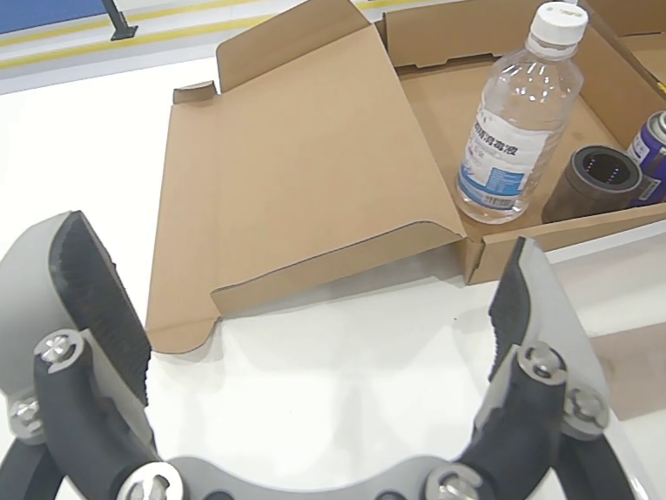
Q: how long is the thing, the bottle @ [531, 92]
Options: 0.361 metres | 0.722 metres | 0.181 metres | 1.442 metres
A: 0.181 metres
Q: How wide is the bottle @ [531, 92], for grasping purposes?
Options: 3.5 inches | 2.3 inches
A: 2.3 inches
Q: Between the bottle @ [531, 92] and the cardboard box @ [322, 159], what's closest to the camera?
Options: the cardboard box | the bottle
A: the bottle
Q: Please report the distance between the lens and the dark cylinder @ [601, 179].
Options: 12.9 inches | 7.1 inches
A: 12.9 inches
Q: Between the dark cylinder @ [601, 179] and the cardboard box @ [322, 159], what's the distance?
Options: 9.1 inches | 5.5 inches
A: 9.1 inches
